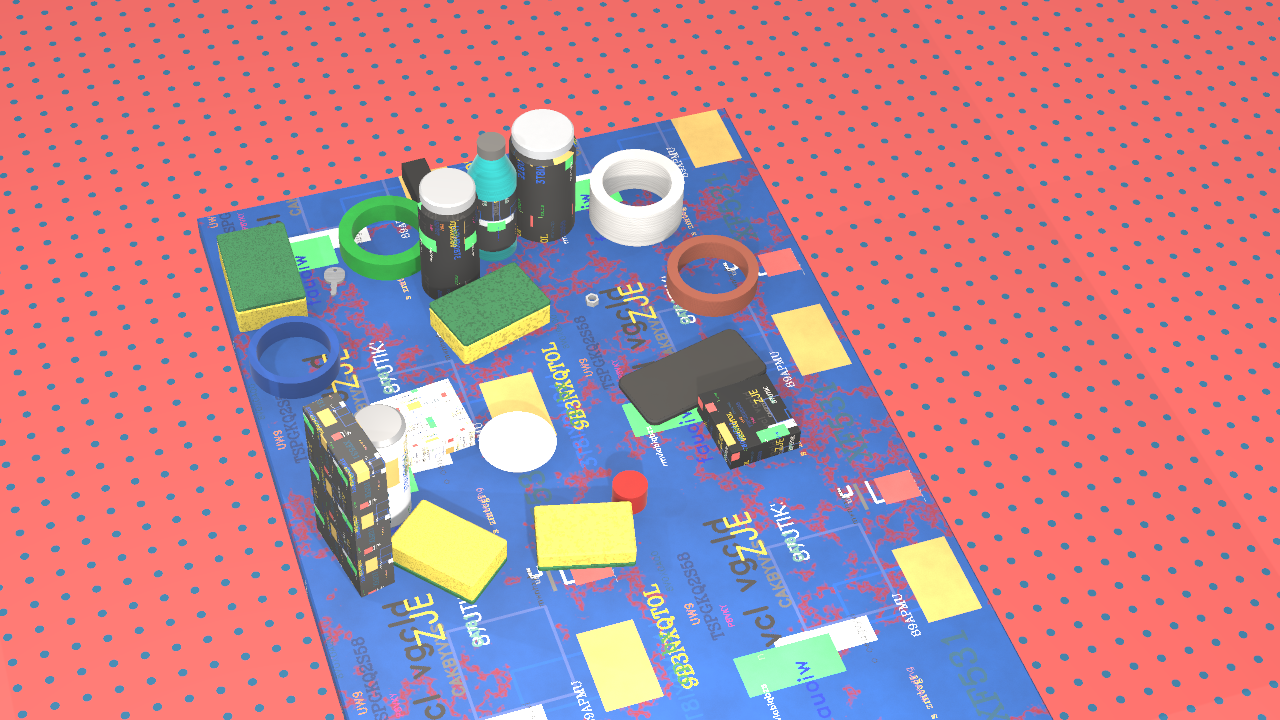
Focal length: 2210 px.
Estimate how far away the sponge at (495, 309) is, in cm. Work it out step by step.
Real size: about 11.5 cm
Opposite edges: (441, 337), (538, 288)
Size in pixels = sqrt((538 - 441)^2 + (337 - 288)^2) = 109 px
Distance from the camera = focal length * real size / size in pixels = 2210 * 11.5 / 109 = 233.2 cm
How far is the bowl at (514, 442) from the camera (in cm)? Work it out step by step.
Real size: about 7.7 cm
Opposite edges: (479, 442), (556, 442)
Size in pixels = 556 - 479 = 77 px
Distance from the camera = focal length * real size / size in pixels = 2210 * 7.7 / 77 = 221.0 cm
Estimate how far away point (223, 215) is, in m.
2.422
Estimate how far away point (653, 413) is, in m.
2.249
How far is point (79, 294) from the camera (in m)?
3.147
